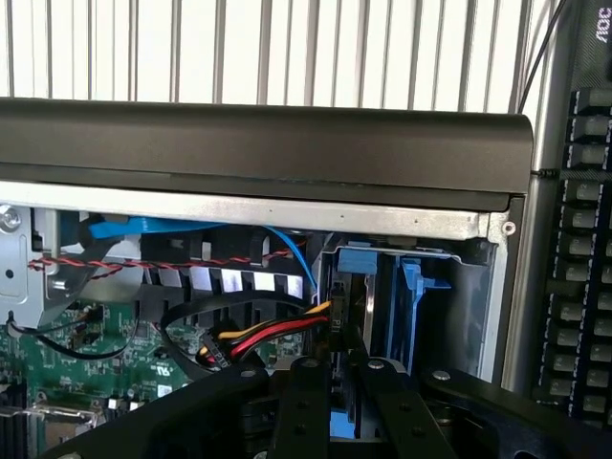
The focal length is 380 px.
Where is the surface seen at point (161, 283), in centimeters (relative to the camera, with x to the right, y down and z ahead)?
(-9.4, 3.2, 24.3)

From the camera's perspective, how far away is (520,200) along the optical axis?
136 millimetres

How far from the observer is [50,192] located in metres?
0.164

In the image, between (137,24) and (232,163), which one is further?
(137,24)

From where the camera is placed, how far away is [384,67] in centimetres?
30.7

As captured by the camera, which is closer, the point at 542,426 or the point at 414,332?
the point at 542,426

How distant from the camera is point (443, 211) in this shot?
14.1 centimetres

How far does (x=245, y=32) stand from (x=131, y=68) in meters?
0.108

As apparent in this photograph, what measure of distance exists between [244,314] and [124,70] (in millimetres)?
251

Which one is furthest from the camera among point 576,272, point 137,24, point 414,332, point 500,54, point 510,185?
point 137,24

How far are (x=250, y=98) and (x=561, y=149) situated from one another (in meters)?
0.248

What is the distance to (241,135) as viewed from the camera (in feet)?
0.485

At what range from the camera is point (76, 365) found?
0.348 m

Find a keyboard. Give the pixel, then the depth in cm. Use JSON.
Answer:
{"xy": [583, 239], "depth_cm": 26.0}

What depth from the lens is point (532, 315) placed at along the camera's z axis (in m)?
0.302

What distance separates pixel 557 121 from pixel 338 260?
234 millimetres

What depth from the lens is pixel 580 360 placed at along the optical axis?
27.2 centimetres

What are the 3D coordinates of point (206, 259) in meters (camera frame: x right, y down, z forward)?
(-0.059, 0.016, 0.225)
